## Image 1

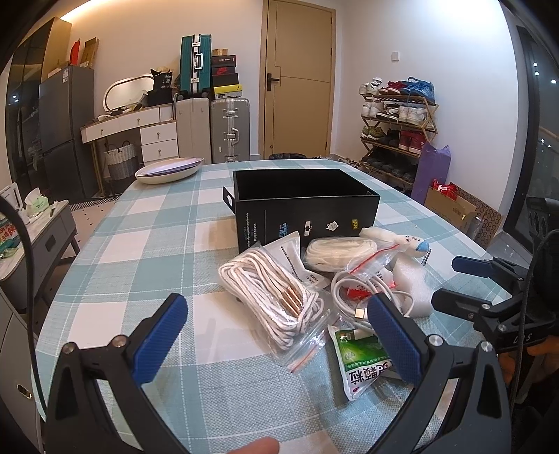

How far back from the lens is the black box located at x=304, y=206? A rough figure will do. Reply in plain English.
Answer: I'd say 9 inches.
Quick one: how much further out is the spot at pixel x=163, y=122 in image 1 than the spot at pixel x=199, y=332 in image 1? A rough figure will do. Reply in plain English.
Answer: It's 52 inches farther away.
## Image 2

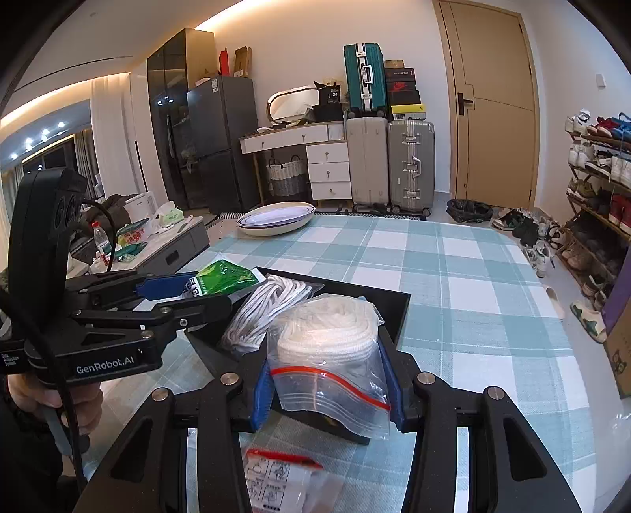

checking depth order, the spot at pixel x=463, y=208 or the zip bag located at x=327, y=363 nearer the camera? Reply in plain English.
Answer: That would be the zip bag located at x=327, y=363.
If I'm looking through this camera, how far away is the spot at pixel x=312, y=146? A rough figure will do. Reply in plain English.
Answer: I'd estimate 69 inches.
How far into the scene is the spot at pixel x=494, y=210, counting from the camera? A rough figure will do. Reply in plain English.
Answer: The camera is 72 inches from the spot at pixel x=494, y=210.
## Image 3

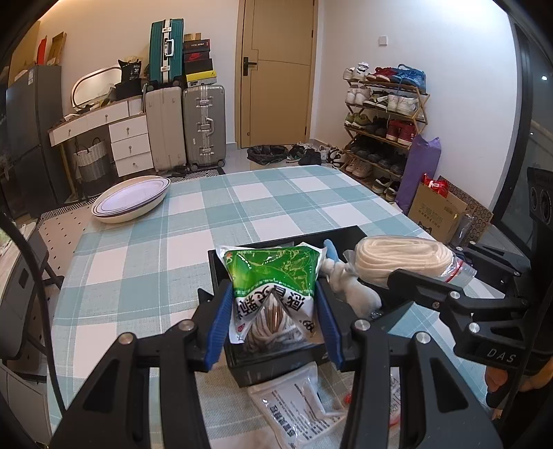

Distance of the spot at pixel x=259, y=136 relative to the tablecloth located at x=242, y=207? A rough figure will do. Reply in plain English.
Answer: Estimated: 84 inches.
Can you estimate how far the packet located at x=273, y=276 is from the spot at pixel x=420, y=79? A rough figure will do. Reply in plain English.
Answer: approx 63 inches
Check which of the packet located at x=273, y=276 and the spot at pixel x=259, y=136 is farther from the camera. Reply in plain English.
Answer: It would be the spot at pixel x=259, y=136.
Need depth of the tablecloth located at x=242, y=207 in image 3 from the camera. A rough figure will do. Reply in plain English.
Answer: 16 inches, roughly.
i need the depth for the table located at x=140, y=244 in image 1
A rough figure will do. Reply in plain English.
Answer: I'd estimate 10 inches.
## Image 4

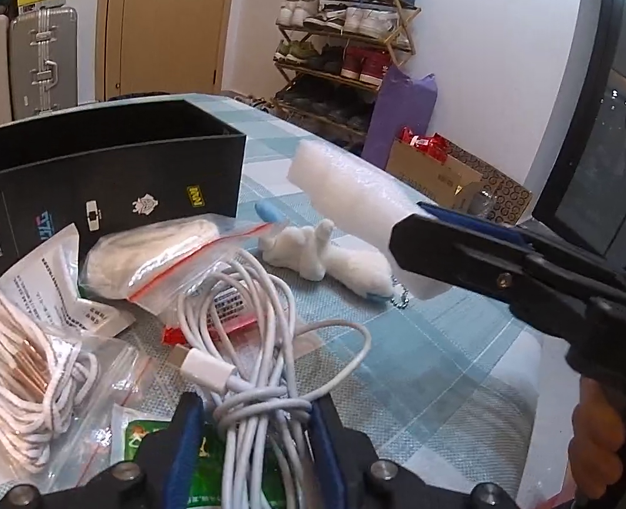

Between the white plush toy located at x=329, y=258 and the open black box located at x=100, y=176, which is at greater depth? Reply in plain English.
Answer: The white plush toy, I'd say.
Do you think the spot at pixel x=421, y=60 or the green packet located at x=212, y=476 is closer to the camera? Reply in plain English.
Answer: It's the green packet located at x=212, y=476.
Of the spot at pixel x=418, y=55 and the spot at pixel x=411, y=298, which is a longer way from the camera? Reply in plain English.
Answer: The spot at pixel x=418, y=55, I'd say.
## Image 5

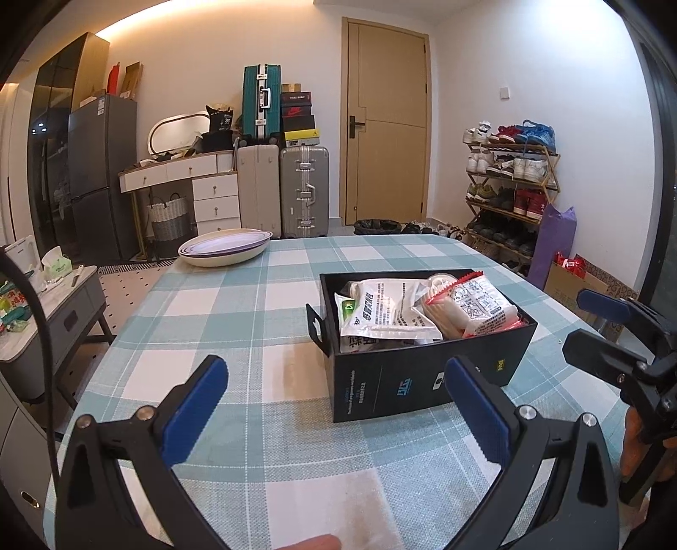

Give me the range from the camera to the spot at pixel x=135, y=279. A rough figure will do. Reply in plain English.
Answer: The spot at pixel x=135, y=279 sits about 55 inches away.
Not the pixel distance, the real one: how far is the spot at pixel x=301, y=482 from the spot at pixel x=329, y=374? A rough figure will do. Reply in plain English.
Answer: ~3 inches
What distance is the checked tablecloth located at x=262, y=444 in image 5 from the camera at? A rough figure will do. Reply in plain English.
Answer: I'd estimate 6 inches.
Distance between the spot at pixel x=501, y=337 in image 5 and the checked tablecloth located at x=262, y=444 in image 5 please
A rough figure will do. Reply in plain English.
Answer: I'd say 8 inches.
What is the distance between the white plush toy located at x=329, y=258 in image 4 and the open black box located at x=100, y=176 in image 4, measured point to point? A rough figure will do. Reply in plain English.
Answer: Roughly 6 inches.
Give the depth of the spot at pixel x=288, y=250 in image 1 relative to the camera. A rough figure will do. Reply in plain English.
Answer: I'd estimate 9 inches.
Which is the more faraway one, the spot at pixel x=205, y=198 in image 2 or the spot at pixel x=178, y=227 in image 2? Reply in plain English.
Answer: The spot at pixel x=205, y=198 in image 2 is further.
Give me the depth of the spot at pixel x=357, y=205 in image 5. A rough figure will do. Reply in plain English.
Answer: I'd estimate 95 inches.
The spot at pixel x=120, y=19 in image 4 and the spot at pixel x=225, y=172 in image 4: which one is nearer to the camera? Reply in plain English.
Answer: That would be the spot at pixel x=225, y=172 in image 4.
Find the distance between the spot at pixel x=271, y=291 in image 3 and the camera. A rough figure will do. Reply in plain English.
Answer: Its depth is about 4 inches.
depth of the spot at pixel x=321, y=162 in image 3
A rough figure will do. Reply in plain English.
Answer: The camera is 73 inches from the spot at pixel x=321, y=162 in image 3.
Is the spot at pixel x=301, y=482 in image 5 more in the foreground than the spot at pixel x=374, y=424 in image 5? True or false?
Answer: true
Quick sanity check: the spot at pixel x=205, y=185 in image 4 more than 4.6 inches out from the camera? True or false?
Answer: true
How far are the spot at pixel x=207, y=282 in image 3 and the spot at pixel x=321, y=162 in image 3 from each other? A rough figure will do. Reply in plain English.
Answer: It's about 72 inches.
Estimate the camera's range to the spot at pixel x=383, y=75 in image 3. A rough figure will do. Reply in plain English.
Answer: I'd estimate 42 inches.
